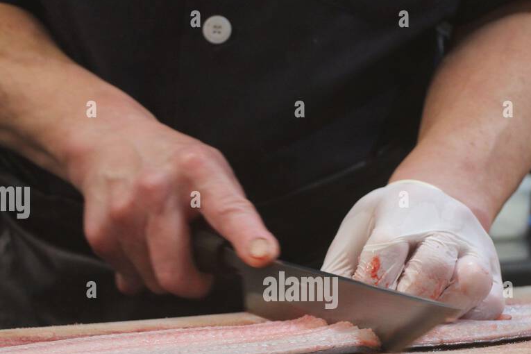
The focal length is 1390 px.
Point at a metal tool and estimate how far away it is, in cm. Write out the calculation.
Position in the image: (324, 296)
Endpoints: (195, 257), (450, 321)
Apparent size = sqrt((450 - 195)^2 + (321 - 257)^2) = 263 px
Actual size ≈ 16.8 cm
Distance = focal length * actual size / apparent size = 1390 * 16.8 / 263 = 88.8 cm
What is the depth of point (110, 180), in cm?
100.4
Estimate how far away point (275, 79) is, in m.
1.143
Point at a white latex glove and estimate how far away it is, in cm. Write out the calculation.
Position in the image: (420, 248)
Endpoints: (344, 218), (501, 281)
Apparent size = sqrt((501 - 344)^2 + (281 - 218)^2) = 169 px
Actual size ≈ 11.9 cm
Distance = focal length * actual size / apparent size = 1390 * 11.9 / 169 = 97.9 cm
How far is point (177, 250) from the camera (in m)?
0.989
